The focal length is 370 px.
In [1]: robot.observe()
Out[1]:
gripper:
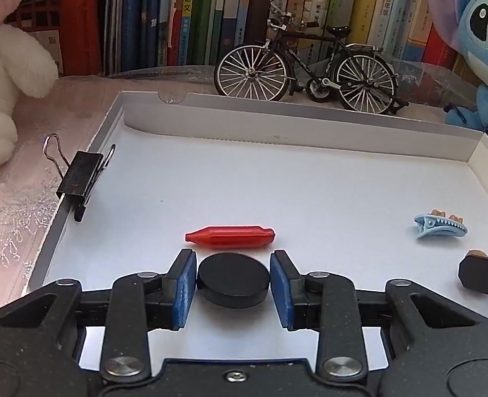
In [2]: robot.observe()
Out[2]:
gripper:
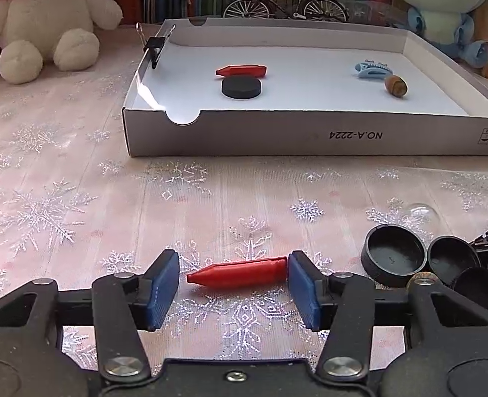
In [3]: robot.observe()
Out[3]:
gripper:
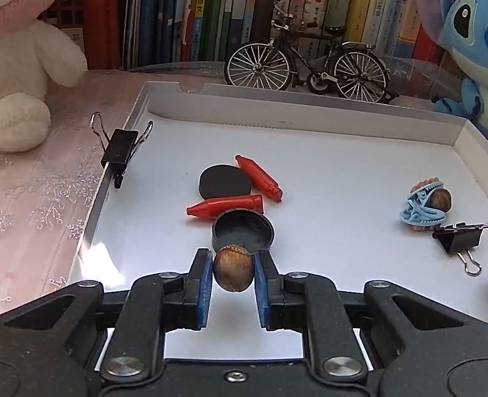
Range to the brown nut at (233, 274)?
141mm
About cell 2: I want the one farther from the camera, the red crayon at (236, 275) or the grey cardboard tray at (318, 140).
the grey cardboard tray
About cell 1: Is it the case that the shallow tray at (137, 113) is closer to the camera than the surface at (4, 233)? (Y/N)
N
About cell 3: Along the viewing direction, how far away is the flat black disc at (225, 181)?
235mm
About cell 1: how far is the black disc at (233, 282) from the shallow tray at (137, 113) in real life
150mm
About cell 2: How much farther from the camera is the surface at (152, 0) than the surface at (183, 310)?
291mm
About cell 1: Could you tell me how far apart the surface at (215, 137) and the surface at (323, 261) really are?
121mm
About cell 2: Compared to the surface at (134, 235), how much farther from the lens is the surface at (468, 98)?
115mm
